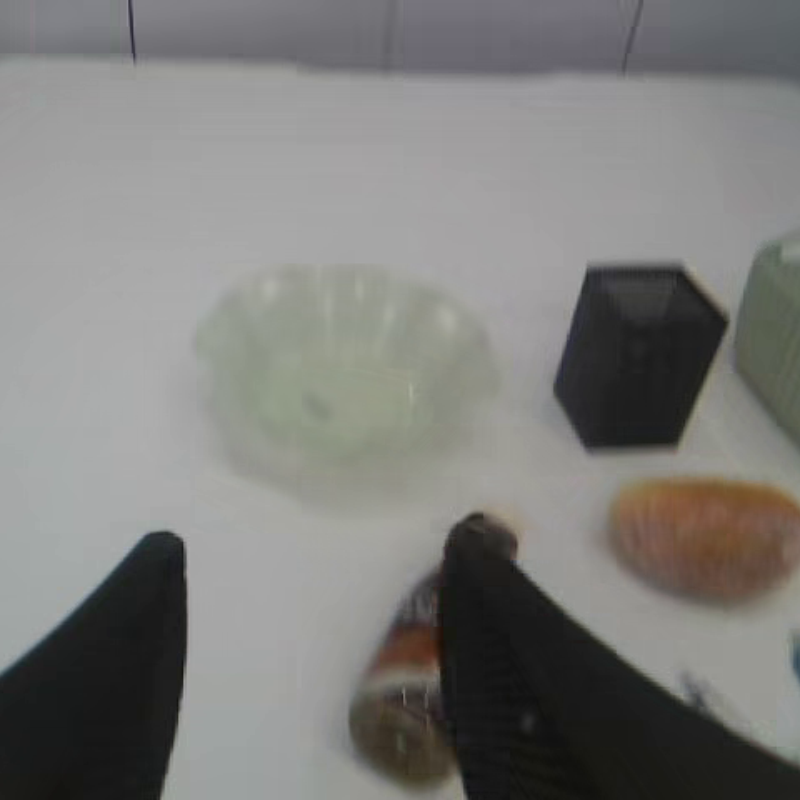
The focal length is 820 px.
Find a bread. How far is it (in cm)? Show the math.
Location: (717, 540)
Endpoints: (705, 597), (714, 481)
Size in the image = √((714 - 705)² + (597 - 481)²) = 116 px
Actual size ≈ 7.0 cm
Distance = focal length · actual size / size in the image = 820 · 7.0 / 116 = 49.5 cm
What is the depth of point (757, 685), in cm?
46.2
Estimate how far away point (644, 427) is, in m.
0.595
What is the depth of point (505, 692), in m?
0.089
